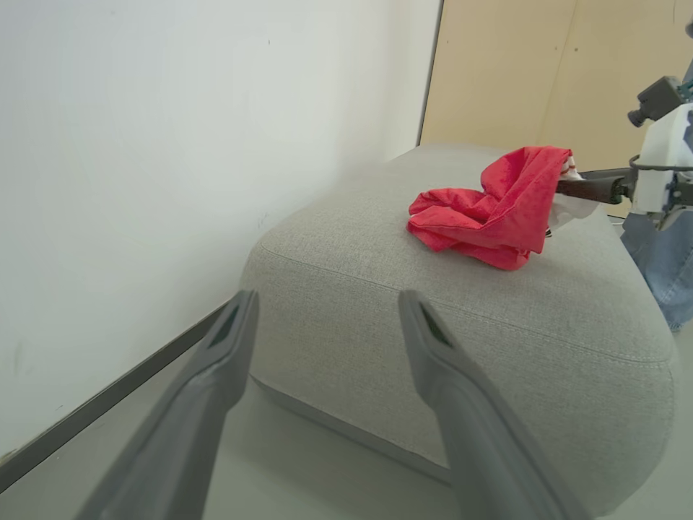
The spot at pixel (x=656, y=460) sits 14 inches from the camera.
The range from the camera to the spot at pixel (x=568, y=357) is 15 inches.
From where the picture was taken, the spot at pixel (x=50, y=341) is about 20 inches away.
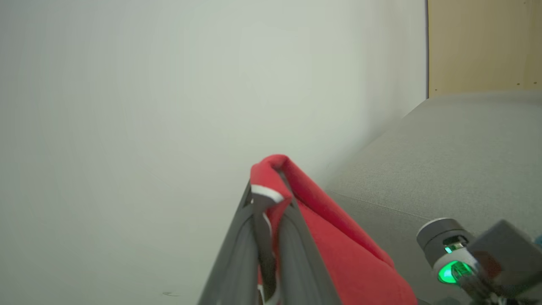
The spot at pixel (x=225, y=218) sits 29 inches from the camera.
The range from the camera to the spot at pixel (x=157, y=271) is 24 inches.
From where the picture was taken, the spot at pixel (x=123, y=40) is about 19 inches away.
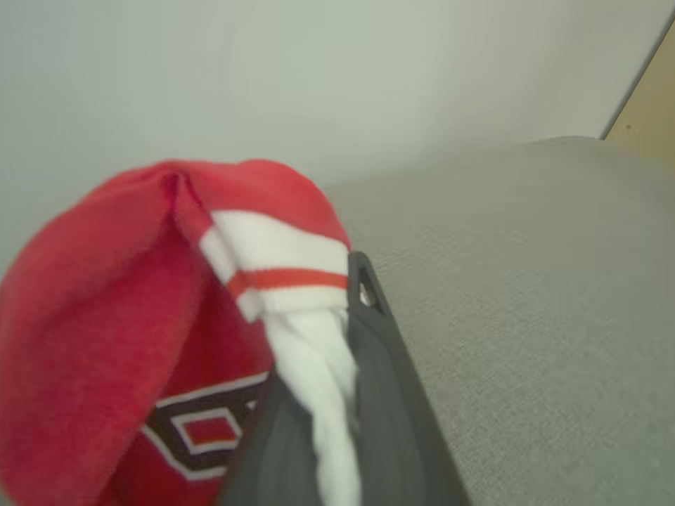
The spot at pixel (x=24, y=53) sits 17 inches from the camera.
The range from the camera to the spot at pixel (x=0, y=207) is 20 inches.
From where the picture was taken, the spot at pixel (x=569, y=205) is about 19 inches away.
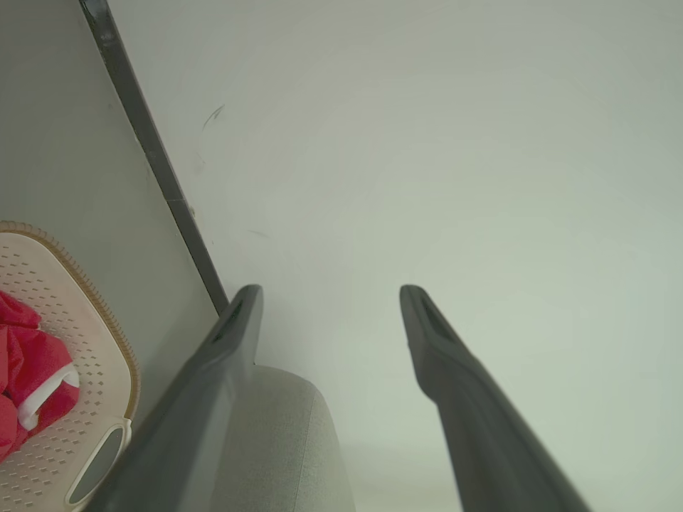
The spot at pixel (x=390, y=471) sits 57 inches from the camera.
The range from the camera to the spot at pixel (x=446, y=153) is 27 inches.
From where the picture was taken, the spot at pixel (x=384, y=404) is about 46 inches away.
